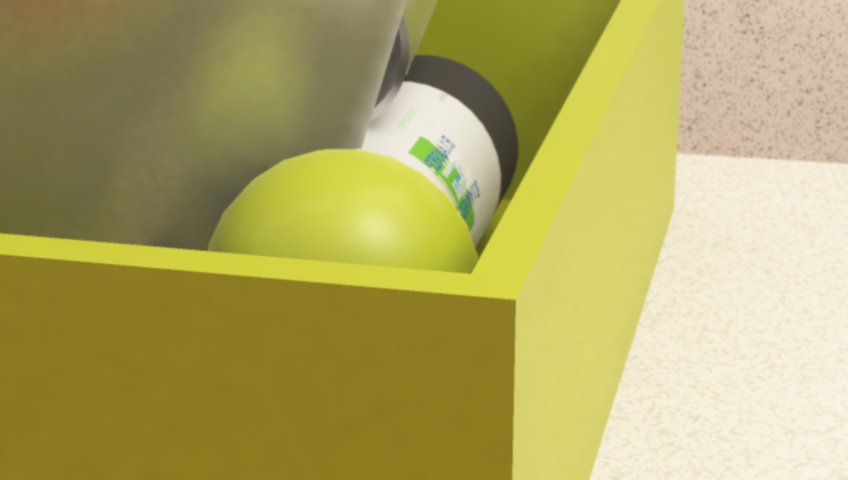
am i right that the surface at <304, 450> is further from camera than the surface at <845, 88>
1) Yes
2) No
2)
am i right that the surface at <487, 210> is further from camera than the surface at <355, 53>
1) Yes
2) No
1)
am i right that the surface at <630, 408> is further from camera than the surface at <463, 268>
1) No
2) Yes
2)
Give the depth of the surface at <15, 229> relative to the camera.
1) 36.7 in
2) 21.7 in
2)
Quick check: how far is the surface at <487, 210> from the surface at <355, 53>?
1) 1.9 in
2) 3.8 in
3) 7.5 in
3)
